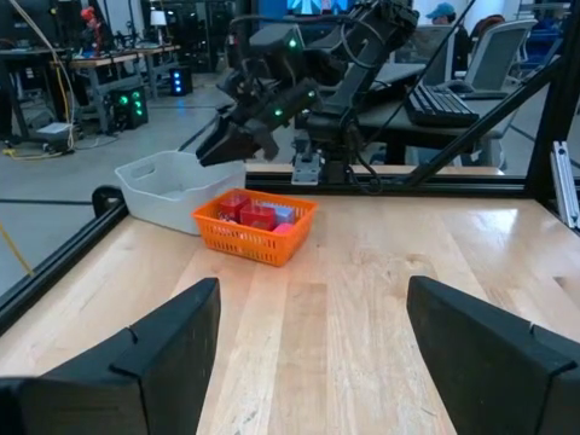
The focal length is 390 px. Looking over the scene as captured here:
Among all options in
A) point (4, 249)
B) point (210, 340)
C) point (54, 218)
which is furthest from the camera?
point (54, 218)

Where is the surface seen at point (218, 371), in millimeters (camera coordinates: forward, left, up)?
(363, 68, -145)

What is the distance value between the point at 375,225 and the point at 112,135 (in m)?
4.553

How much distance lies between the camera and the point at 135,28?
4927 millimetres

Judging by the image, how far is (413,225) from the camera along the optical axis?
2.053ft

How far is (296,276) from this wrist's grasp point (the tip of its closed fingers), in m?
0.398

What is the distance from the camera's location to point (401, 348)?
389 millimetres

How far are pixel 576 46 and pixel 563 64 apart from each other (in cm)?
2.7

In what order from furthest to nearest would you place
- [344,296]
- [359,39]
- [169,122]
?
[169,122] > [359,39] > [344,296]

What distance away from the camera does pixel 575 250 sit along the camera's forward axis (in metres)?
0.550

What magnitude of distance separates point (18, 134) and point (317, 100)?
4.516 m

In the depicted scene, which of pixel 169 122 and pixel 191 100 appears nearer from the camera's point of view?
pixel 169 122

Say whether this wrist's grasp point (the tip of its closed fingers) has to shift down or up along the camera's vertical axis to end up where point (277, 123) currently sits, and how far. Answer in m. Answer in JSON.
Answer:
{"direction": "up", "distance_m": 0.153}

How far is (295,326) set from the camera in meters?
0.419

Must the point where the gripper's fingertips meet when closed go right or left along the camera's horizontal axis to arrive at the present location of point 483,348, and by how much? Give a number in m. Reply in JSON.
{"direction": "right", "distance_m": 0.030}

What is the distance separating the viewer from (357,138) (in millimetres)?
713

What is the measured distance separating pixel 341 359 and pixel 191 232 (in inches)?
12.74

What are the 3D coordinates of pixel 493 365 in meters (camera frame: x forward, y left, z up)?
(0.072, -0.037, -0.027)

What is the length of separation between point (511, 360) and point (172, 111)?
566.4 cm

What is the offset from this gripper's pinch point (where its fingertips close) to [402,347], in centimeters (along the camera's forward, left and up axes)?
(28.1, -10.6, -10.9)

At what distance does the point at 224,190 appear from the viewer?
0.604m

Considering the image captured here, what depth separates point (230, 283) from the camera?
1.614 feet

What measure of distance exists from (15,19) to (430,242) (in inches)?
177.32

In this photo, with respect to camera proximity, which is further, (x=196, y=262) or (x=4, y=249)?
(x=4, y=249)

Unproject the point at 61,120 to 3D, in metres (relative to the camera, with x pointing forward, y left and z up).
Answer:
(4.219, 2.531, 1.075)

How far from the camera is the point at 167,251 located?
0.562 m
